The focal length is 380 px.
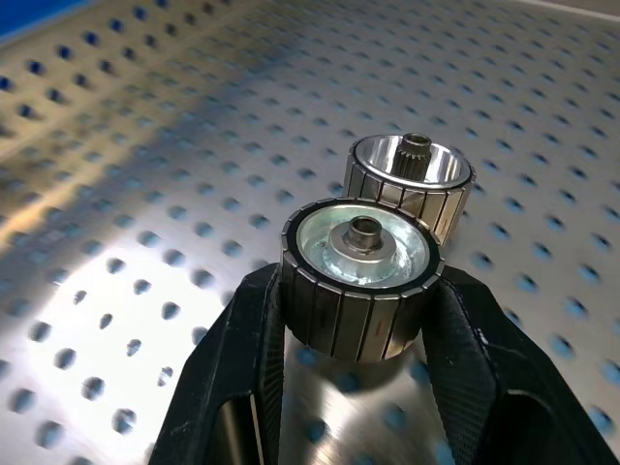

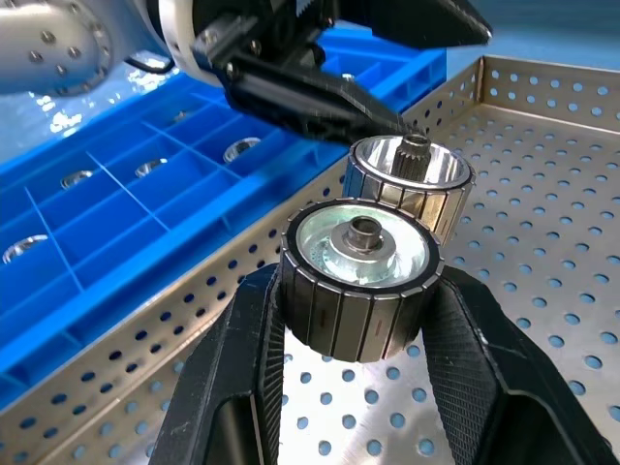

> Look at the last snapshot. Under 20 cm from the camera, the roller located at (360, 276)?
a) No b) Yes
b
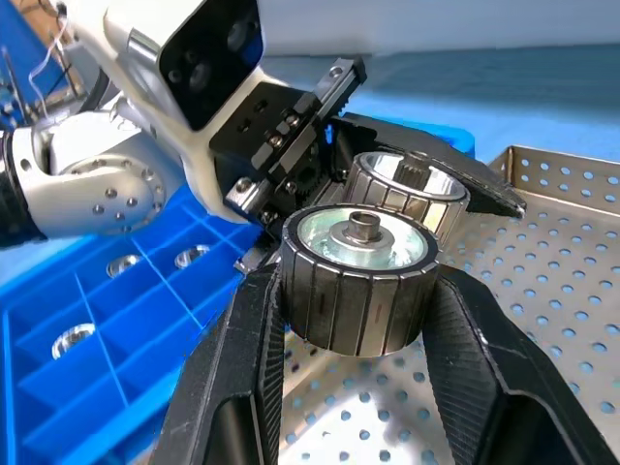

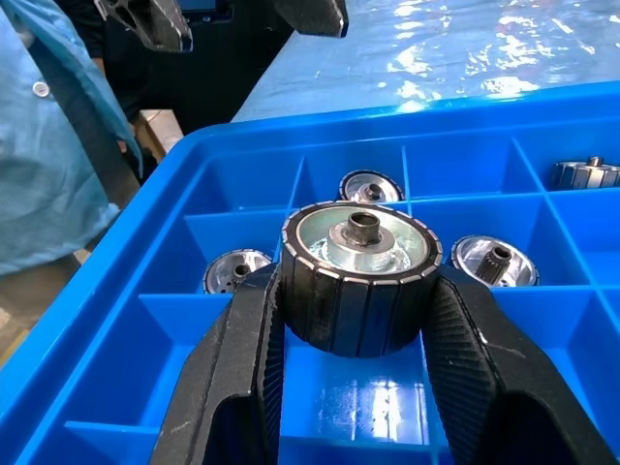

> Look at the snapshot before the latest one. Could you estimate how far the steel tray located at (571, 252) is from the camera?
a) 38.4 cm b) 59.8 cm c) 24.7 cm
c
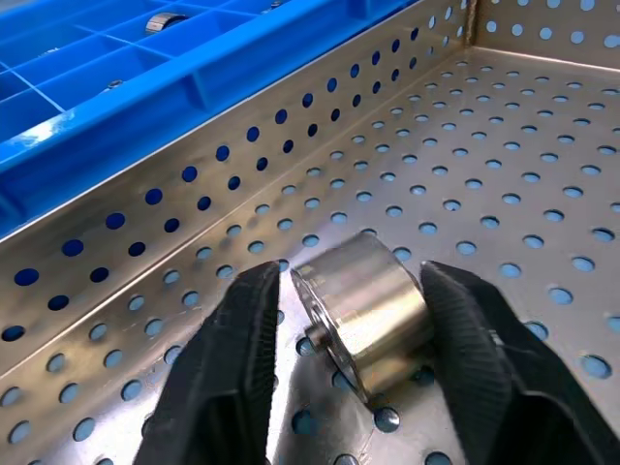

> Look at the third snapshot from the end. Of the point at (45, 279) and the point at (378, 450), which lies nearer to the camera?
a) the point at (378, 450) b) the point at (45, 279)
a
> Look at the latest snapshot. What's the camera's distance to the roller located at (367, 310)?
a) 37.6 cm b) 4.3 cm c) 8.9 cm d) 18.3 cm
c
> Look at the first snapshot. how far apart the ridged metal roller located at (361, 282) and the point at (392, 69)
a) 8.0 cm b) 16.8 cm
b
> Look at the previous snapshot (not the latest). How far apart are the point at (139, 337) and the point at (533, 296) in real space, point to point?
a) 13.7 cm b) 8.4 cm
a
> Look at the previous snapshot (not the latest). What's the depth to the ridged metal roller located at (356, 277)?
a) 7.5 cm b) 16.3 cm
a
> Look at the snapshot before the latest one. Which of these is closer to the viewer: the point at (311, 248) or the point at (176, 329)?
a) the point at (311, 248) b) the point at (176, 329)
a
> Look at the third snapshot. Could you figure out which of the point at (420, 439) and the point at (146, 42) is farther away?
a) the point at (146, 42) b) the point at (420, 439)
b
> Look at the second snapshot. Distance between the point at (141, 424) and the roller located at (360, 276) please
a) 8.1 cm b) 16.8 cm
b
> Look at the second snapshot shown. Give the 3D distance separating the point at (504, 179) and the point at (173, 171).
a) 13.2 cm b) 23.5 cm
b
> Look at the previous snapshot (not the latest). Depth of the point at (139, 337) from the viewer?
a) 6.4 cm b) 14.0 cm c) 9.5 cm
b
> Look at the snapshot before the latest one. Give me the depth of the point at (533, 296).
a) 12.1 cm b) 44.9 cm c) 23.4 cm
a
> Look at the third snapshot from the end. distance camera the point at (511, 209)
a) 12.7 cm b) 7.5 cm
a
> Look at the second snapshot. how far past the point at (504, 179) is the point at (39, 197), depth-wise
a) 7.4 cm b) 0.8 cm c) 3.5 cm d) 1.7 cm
a
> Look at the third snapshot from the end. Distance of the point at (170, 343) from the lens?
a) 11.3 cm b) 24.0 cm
b
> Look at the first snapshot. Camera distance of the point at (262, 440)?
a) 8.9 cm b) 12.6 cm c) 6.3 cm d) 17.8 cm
c
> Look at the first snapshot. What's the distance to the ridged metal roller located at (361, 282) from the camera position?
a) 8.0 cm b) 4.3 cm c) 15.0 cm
a
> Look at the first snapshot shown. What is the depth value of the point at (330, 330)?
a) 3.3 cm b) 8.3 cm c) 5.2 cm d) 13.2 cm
b
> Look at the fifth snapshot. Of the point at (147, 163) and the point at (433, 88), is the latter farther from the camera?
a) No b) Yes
b
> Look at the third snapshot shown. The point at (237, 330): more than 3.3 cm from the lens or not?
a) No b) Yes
b
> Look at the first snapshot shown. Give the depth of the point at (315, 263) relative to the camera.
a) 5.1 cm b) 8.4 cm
b
